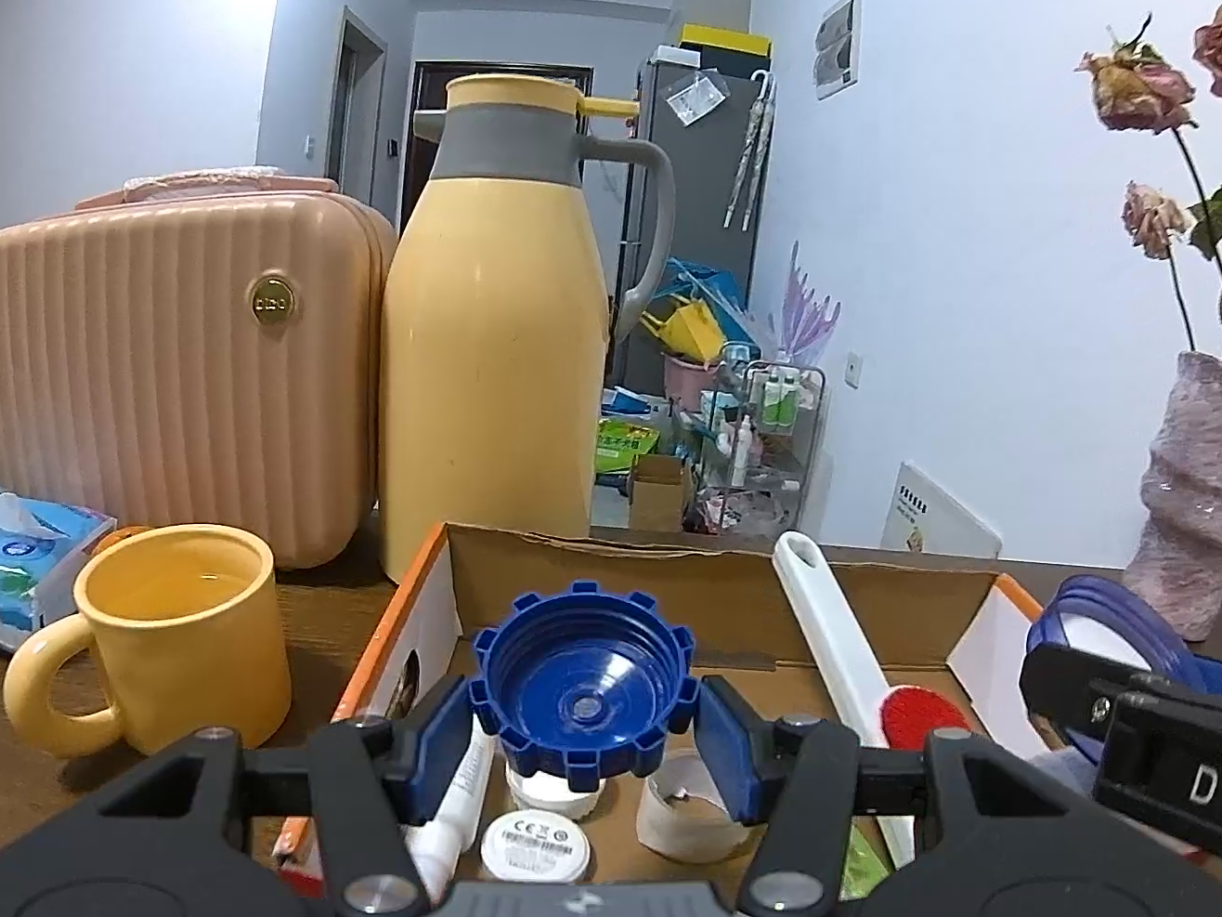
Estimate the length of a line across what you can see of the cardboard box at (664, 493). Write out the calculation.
Real size ≈ 18.6 cm
Edges: (630, 493), (690, 493)
Size in pixels = 690 - 630 = 60 px
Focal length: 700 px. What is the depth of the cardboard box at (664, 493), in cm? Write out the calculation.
Distance = focal length × real size / size in pixels = 700 × 18.6 / 60 = 217.0 cm
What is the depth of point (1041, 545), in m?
0.95
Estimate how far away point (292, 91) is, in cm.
227.1
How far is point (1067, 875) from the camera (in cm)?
5.2
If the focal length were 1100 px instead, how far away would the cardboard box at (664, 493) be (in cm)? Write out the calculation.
Distance = focal length × real size / size in pixels = 1100 × 18.6 / 60 = 341.0 cm
